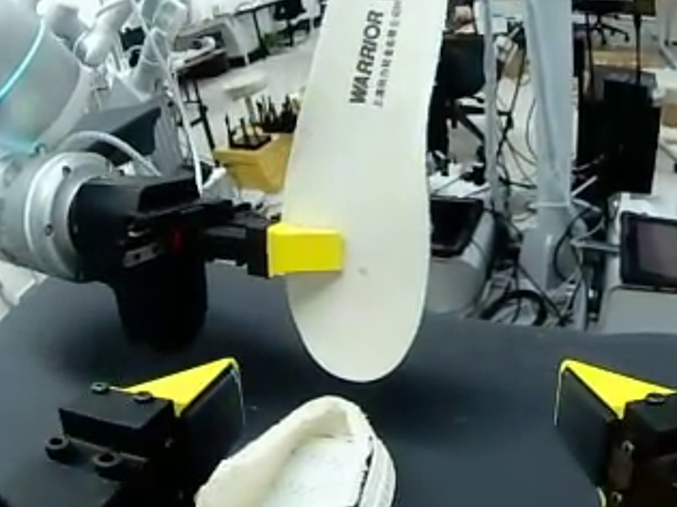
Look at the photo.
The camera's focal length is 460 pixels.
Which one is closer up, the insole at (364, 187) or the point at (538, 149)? insole at (364, 187)
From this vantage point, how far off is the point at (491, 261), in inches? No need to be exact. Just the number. 47
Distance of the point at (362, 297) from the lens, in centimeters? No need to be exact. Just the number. 25
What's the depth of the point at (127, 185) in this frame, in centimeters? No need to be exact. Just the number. 26
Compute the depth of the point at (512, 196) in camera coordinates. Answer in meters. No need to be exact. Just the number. 1.32
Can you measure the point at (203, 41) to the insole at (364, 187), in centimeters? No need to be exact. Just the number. 254
